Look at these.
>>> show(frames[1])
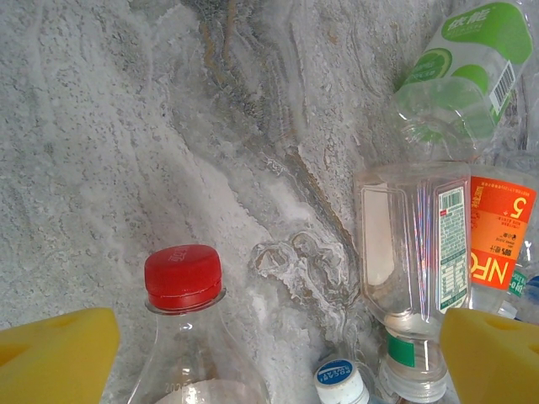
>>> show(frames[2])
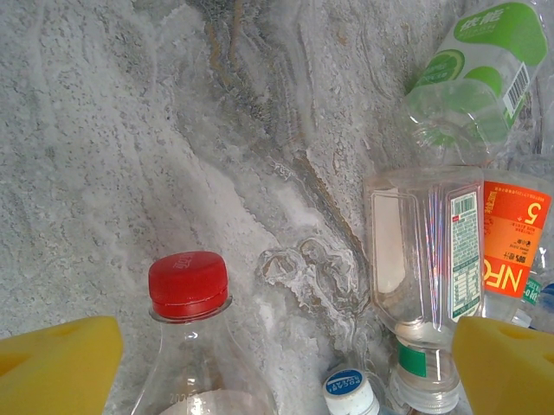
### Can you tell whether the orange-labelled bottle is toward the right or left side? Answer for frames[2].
right

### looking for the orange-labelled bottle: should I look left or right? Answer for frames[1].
right

